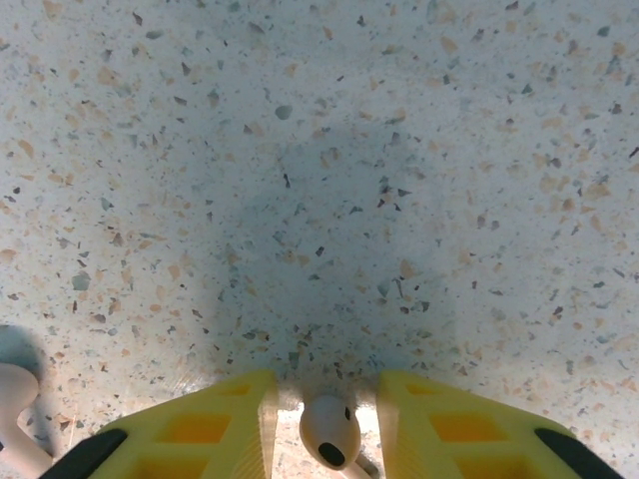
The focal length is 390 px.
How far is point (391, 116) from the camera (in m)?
0.084
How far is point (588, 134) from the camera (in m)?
0.083
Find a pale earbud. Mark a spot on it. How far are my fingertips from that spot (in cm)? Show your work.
Where the fingertips would meet: at (326, 388), depth ≈ 9.3 cm
Pale earbud: at (329, 426), depth ≈ 8.4 cm
Forward = object depth − fingertip depth = 8.4 − 9.3 = -0.9 cm
Right of the fingertips ≈ 0.1 cm
Down from the fingertips ≈ 0.5 cm
Distance = √(forward² + right² + down²) = √((-0.9)² + 0.1² + 0.5²) = 1.0 cm
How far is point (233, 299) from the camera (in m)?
0.092
